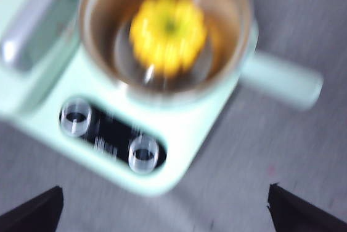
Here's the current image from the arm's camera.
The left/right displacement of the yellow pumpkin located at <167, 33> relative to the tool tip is 0.2 centimeters right.
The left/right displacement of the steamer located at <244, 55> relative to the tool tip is 6.9 centimeters right.
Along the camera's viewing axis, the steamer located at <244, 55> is 24.6 centimeters out.
